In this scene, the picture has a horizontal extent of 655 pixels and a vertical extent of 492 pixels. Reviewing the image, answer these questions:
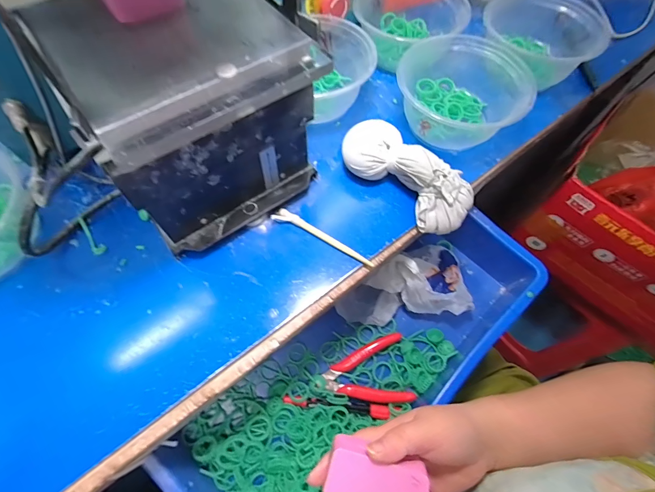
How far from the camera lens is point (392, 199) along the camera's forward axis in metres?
0.341

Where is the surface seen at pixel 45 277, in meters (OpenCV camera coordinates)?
(-0.252, 0.028, 0.298)

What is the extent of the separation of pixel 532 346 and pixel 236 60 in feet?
3.671

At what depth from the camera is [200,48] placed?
0.664 ft

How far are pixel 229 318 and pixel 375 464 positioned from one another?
0.157m

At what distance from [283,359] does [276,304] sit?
0.450 feet

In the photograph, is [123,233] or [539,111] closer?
[123,233]

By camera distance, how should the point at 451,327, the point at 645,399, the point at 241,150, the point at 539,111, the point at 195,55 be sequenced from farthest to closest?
the point at 451,327 → the point at 539,111 → the point at 645,399 → the point at 241,150 → the point at 195,55

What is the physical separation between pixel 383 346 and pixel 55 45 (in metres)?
0.390

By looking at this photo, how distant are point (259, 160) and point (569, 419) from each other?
33.6 centimetres

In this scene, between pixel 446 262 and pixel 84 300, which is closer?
pixel 84 300

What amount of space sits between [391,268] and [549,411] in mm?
188

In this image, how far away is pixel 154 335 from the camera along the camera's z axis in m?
0.278

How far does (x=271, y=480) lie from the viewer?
1.135 feet

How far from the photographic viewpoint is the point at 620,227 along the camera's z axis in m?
0.457

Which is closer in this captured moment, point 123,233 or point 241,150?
point 241,150

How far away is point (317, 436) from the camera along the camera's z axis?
0.360 metres

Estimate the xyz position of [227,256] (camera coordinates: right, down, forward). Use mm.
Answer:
(-93, 10, 311)

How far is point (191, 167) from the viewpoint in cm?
24.0

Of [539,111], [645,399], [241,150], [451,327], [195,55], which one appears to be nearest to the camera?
[195,55]

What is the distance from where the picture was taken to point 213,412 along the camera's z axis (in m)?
0.371

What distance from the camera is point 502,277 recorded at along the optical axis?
1.438ft

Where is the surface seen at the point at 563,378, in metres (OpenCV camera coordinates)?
(0.211, 0.119, 0.299)
